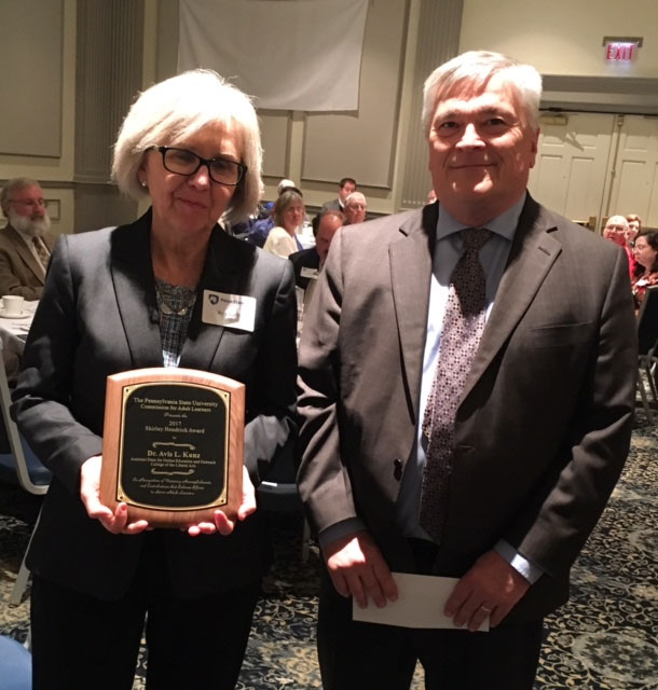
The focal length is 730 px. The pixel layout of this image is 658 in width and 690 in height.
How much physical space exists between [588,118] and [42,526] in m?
8.56

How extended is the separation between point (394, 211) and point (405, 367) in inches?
305

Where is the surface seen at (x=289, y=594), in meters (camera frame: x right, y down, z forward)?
(-0.16, 0.99, 2.87)

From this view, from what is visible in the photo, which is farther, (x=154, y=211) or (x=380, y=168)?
(x=380, y=168)

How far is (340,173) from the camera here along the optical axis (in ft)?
30.1

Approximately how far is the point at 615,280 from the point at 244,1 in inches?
350

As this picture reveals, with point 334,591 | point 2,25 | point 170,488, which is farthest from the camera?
point 2,25

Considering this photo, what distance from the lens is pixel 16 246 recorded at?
465cm

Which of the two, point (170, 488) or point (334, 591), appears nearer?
point (170, 488)

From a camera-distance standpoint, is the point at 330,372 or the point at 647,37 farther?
the point at 647,37

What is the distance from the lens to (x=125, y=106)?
9.56 meters

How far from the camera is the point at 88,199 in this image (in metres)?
9.34

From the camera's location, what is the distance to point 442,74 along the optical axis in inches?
52.4

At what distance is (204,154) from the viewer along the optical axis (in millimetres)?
1329

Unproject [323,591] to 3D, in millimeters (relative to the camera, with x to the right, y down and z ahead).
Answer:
(-12, 507, 1492)

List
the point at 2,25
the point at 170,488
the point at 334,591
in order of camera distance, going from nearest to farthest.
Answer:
the point at 170,488 → the point at 334,591 → the point at 2,25

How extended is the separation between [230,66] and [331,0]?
1528 millimetres

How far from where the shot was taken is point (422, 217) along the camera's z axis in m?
1.45

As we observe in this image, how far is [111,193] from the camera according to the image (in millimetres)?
9578

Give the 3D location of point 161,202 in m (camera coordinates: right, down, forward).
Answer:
(-0.31, -0.27, 1.35)

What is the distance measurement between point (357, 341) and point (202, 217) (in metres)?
0.37

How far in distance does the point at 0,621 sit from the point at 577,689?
200cm

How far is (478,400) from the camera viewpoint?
129 cm
